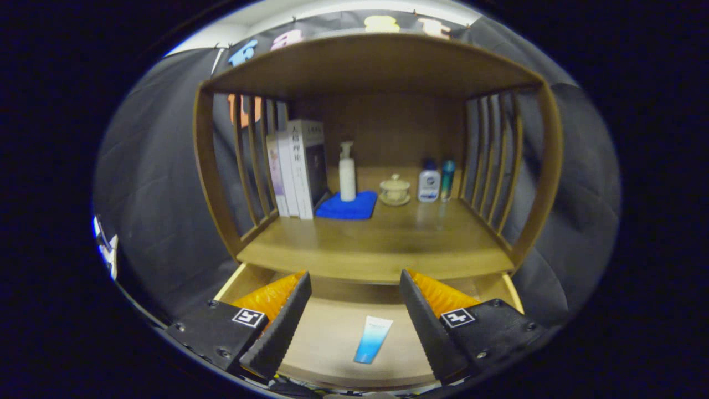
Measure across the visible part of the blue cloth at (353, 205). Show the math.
Real size ≈ 14.2 cm
Opposite edges: (319, 207), (374, 204)
Apparent size = √((374 - 319)² + (207 - 204)²) = 55 px
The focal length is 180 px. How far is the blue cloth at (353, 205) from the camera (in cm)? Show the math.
Distance from the camera = focal length · real size / apparent size = 180 · 14.2 / 55 = 46.5 cm
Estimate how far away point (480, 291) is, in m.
0.268
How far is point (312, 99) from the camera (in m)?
0.431
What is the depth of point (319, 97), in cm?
42.7
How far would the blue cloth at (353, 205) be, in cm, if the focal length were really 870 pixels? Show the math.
Distance from the camera = focal length · real size / apparent size = 870 · 14.2 / 55 = 224.6 cm
